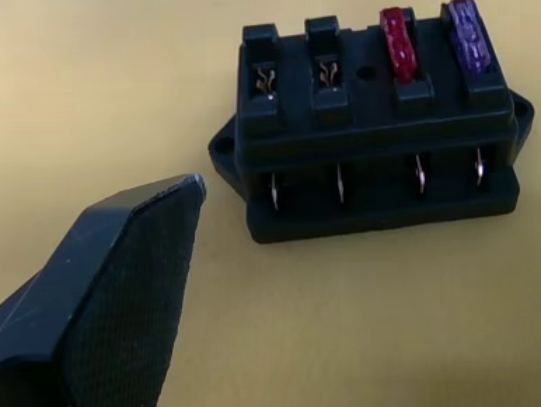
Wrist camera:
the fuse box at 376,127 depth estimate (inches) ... 4.5
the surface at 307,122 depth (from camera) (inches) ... 4.7
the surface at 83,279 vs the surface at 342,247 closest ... surface at 83,279
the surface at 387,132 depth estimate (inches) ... 4.5
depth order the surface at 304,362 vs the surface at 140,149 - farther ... surface at 140,149
